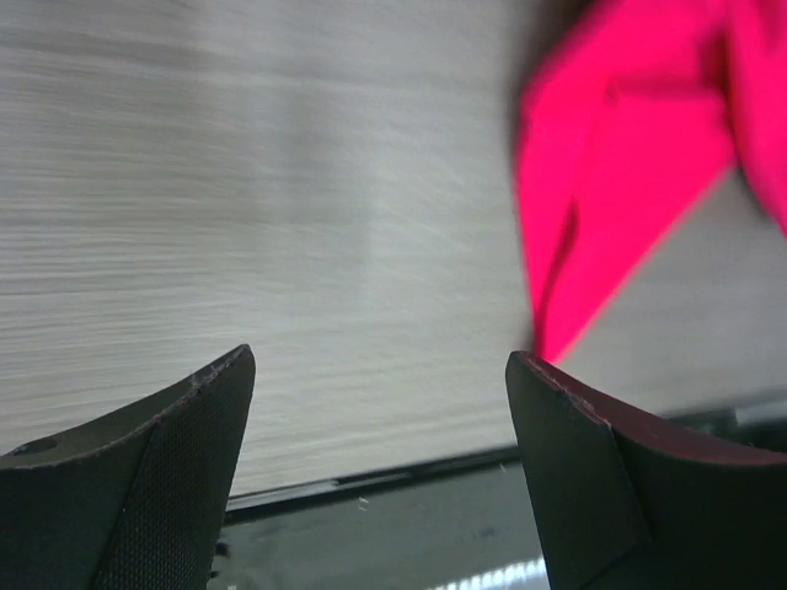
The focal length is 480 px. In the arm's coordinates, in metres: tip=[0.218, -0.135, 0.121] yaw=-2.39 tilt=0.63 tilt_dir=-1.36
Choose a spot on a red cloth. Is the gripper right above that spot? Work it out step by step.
Red cloth: pixel (662, 91)
Going straight down, the gripper lands at: (310, 264)
Gap right in the image ~ 0.197 m
Gap up in the image ~ 0.084 m
Image right, in the arm's axes = (cos(yaw), sin(yaw)) = (cos(-2.39), sin(-2.39)) = (-0.731, -0.683)
Image up, in the arm's axes = (-sin(yaw), cos(yaw)) = (0.683, -0.731)
Move = gap right * image right + gap up * image up = 0.197 * (-0.731, -0.683) + 0.084 * (0.683, -0.731) = (-0.087, -0.196) m
Goal = tip + move = (0.218, -0.135) + (-0.087, -0.196) = (0.131, -0.331) m
Distance to move = sqrt((-0.087)**2 + (-0.196)**2) = 0.214 m
Lined up (within 0.02 m)? 0.214 >= 0.02, so no
